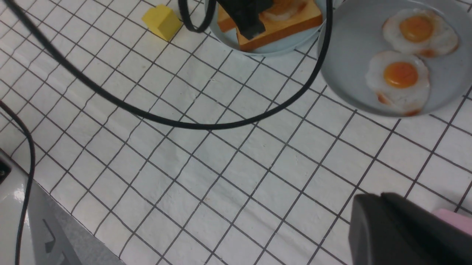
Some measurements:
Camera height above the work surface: 401mm
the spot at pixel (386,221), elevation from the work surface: 313mm
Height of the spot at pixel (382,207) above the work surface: 309mm
